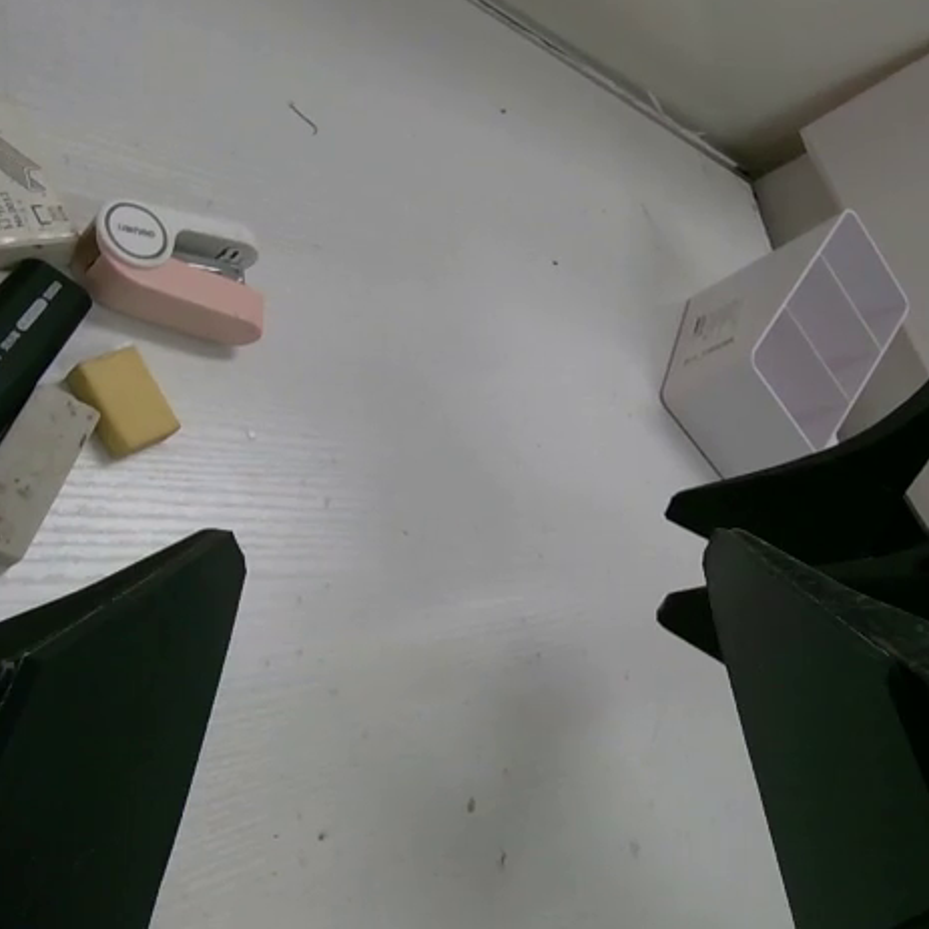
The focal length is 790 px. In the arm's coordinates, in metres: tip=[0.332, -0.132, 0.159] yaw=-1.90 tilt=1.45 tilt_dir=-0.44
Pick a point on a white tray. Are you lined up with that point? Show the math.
White tray: at (787, 348)
Going straight down, the gripper lands at: (150, 684)
Gap right in the image: about 0.346 m
Gap up in the image: about 0.269 m
Image right, in the arm's axes = (cos(yaw), sin(yaw)) = (cos(-1.90), sin(-1.90)) = (-0.323, -0.946)
Image up, in the arm's axes = (-sin(yaw), cos(yaw)) = (0.946, -0.323)
Move = gap right * image right + gap up * image up = 0.346 * (-0.323, -0.946) + 0.269 * (0.946, -0.323) = (0.143, -0.414) m
Goal = tip + move = (0.332, -0.132) + (0.143, -0.414) = (0.475, -0.546) m
Distance to move = sqrt(0.143^2 + (-0.414)^2) = 0.438 m
Lined up (within 0.02 m)? 0.438 >= 0.02, so no
